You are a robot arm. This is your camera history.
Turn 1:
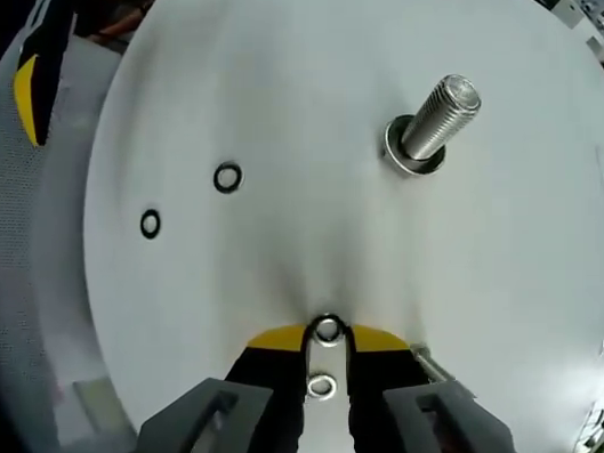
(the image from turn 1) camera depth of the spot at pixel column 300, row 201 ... 13.0 cm
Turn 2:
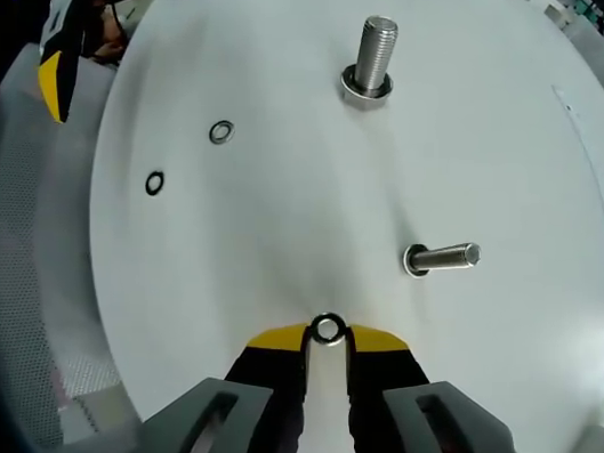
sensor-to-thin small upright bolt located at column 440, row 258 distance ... 9.2 cm
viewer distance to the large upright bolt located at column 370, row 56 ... 10.9 cm
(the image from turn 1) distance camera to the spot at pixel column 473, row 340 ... 11.4 cm
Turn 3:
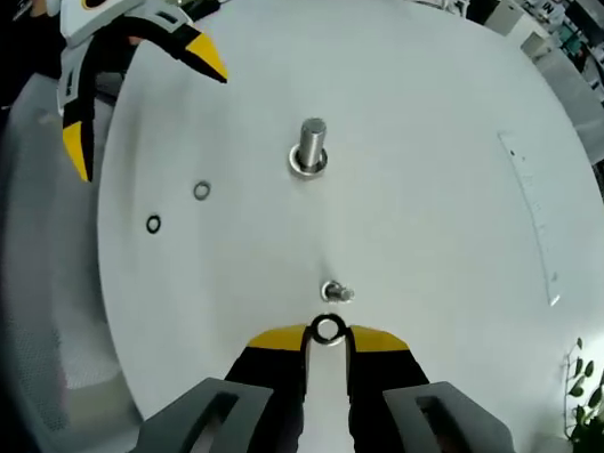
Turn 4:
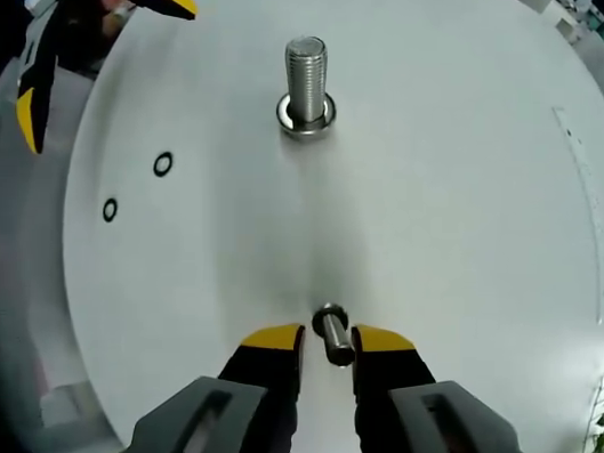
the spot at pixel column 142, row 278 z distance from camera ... 13.7 cm
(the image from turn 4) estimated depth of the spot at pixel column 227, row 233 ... 13.9 cm
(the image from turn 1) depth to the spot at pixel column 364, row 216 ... 12.7 cm
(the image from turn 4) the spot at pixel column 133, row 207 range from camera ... 14.6 cm
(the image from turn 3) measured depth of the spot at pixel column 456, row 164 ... 24.6 cm
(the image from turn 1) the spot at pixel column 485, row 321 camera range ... 11.4 cm
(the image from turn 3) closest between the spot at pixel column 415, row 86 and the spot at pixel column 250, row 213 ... the spot at pixel column 250, row 213
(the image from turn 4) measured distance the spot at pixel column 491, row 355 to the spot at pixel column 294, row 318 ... 14.6 cm
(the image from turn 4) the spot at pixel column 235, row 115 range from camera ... 15.2 cm
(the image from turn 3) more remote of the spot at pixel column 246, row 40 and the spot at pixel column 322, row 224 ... the spot at pixel column 246, row 40
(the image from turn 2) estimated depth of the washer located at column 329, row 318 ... 12.4 cm
